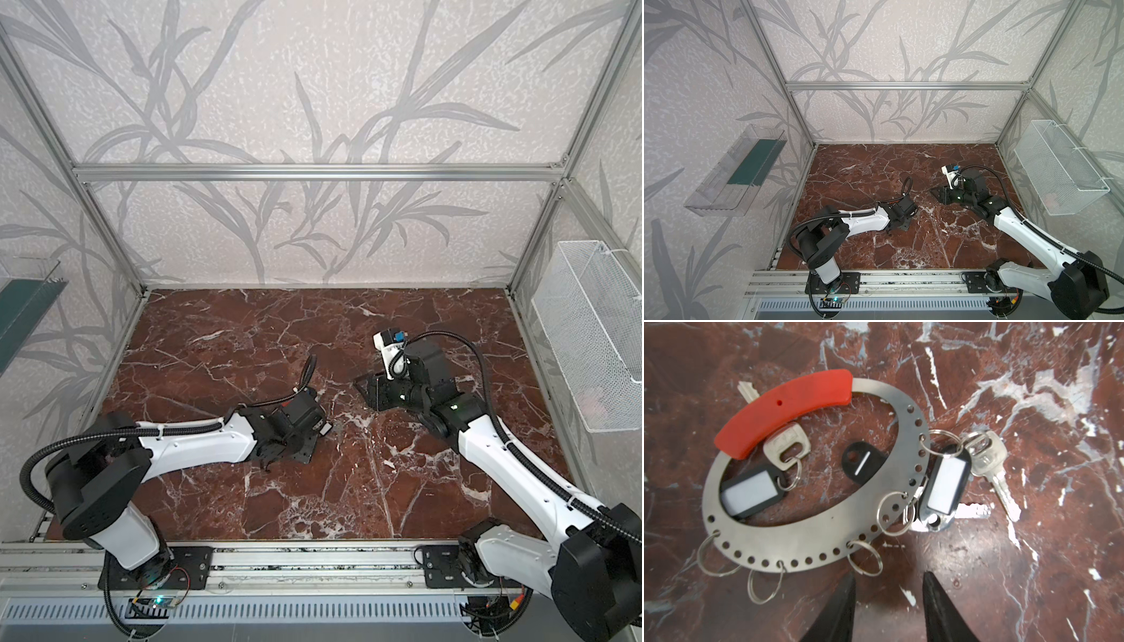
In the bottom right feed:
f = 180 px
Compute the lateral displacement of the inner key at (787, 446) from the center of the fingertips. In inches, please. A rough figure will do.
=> The side-to-side move that centers the gripper on the inner key at (787, 446) is 2in left.
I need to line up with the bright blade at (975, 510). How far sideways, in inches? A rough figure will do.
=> The side offset from the fingertips to the bright blade at (975, 510) works out to 2in right.
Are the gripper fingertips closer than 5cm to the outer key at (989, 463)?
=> no
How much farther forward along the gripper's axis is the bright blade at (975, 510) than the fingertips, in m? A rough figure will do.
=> The gripper's remaining advance to be level with the bright blade at (975, 510) is 0.03m.
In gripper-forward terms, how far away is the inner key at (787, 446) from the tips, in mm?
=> The approach-axis offset between the TCP and the inner key at (787, 446) is 41mm.
